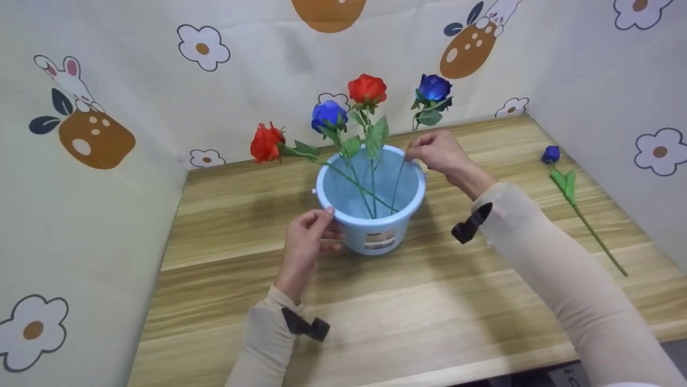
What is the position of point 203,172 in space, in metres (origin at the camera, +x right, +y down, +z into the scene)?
(-0.403, -0.054, 0.780)

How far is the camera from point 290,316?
1.314ft

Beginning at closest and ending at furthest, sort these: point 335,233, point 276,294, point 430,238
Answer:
point 276,294 < point 335,233 < point 430,238

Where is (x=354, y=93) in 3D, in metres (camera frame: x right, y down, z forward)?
(0.014, -0.195, 0.559)

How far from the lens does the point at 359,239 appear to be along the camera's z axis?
0.526 meters

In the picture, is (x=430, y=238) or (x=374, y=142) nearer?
(x=374, y=142)

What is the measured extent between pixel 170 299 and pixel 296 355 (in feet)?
0.933

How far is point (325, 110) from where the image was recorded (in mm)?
551

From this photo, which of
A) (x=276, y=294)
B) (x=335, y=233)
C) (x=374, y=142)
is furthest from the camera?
(x=374, y=142)

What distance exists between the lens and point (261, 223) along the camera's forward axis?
659 mm

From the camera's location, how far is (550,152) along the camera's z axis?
0.683m

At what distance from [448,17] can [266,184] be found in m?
0.550

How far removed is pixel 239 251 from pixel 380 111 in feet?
1.527

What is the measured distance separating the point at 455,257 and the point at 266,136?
1.416 feet

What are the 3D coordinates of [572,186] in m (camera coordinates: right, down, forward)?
(0.503, -0.011, 0.627)

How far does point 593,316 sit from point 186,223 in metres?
0.757

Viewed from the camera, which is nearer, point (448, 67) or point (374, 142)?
point (374, 142)

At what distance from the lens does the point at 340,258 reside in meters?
0.585

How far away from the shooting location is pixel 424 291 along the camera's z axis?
529 millimetres

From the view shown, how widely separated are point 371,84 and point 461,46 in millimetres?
230

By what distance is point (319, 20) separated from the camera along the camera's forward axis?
0.509 meters

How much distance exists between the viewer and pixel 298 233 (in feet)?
1.431
